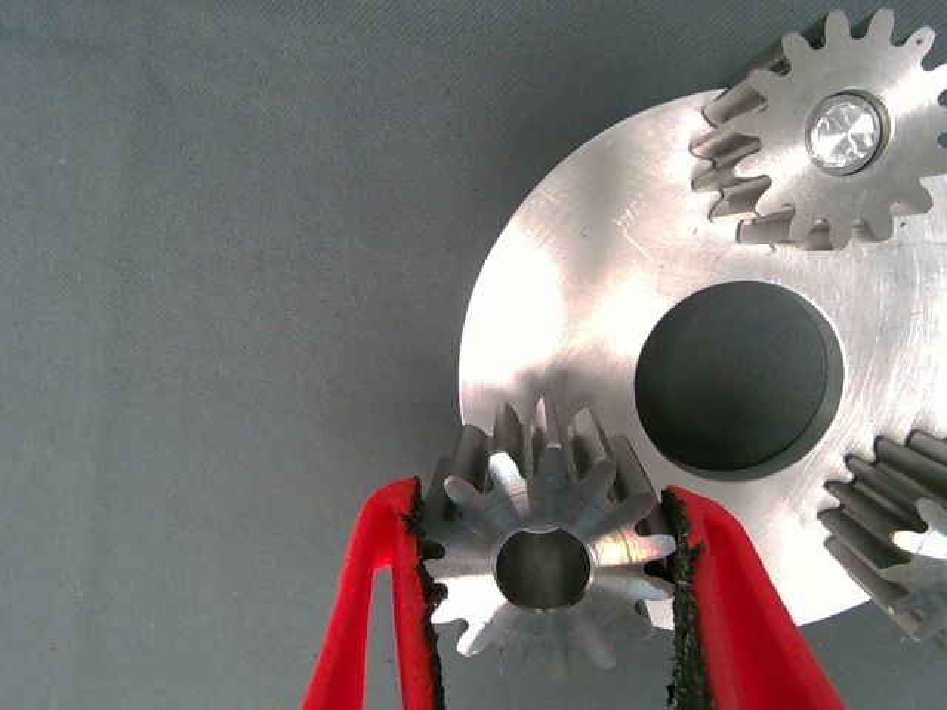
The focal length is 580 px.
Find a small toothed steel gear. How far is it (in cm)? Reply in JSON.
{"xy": [823, 147], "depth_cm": 10.5}
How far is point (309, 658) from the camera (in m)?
0.166
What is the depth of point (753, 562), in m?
0.076
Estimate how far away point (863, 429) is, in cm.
13.6
